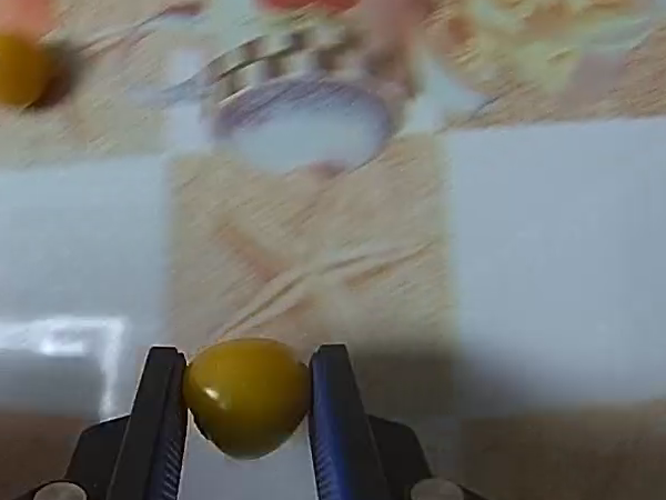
estimated width of the small yellow fruit located at (x=244, y=389) ... 2.1 cm
the small yellow fruit located at (x=244, y=389) vs the golden yellow fruit located at (x=3, y=68) closest ... The small yellow fruit
